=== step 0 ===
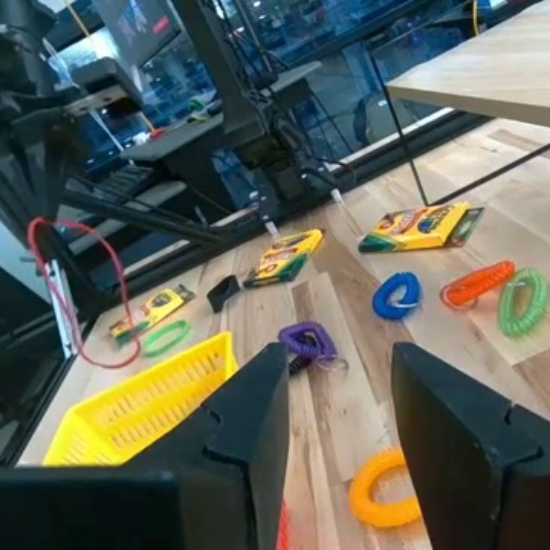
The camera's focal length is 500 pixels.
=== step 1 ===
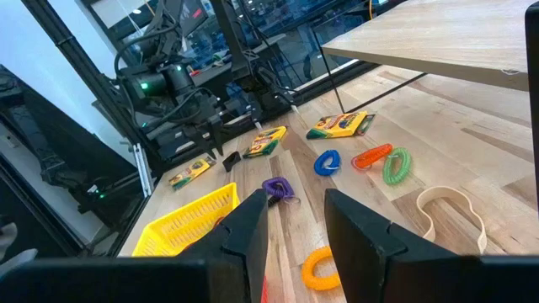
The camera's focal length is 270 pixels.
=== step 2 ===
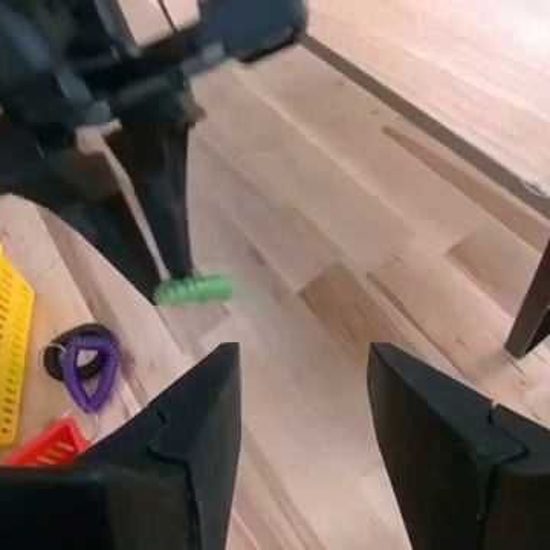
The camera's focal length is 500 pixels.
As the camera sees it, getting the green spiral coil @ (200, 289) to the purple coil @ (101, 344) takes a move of 9cm left, 4cm down and 14cm forward.
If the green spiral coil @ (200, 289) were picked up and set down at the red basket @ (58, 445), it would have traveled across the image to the left.
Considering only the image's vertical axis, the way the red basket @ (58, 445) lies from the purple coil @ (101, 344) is down.
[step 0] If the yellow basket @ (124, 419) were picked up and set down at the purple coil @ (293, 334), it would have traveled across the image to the right.
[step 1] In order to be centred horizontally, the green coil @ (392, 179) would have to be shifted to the left.
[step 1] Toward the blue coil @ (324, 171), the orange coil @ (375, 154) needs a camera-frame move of 7cm left, 3cm down and 3cm forward.
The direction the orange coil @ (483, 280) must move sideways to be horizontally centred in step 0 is left.
